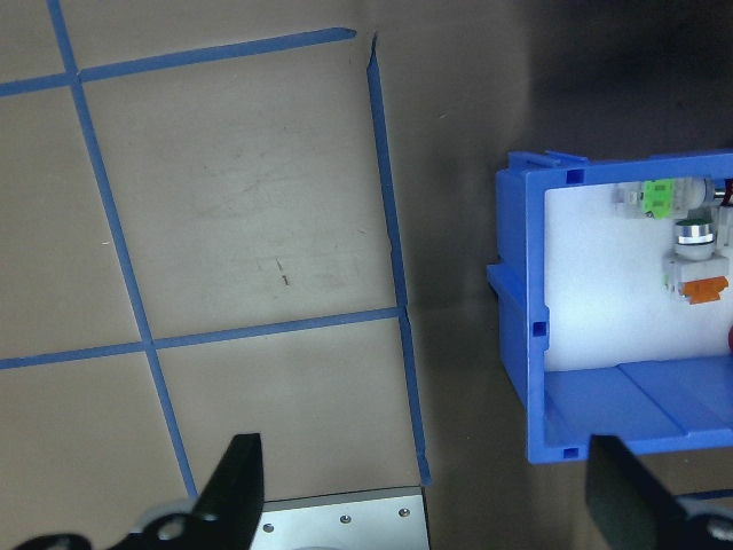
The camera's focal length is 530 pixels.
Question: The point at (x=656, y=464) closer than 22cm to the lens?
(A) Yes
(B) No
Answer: (B)

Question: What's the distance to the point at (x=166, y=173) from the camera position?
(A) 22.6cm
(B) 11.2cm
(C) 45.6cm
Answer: (C)

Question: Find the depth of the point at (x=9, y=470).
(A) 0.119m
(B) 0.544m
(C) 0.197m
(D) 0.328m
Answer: (B)

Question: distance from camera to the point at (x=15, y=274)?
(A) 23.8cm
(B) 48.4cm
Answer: (B)

